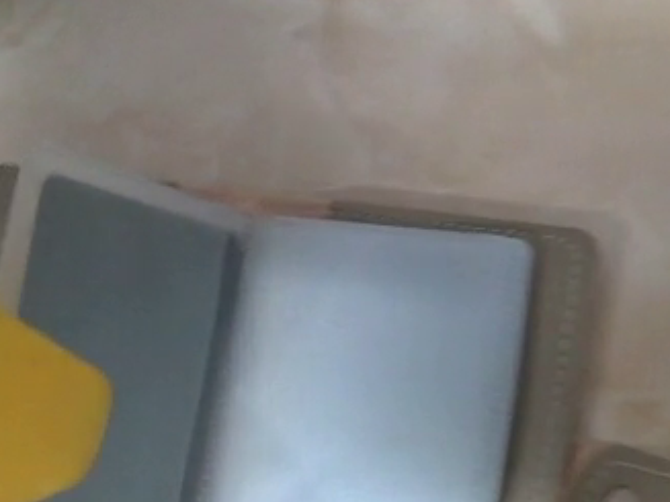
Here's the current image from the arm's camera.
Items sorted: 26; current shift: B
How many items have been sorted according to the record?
26 items

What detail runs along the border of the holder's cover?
A line of stitching

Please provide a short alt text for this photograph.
An open holder with plastic sleeves lies on a pale, mottled surface.

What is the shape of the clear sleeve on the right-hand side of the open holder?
The sleeve is roughly rectangular with rounded corners.

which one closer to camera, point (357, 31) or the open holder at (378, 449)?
the open holder at (378, 449)

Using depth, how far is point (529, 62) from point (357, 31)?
4.2 centimeters

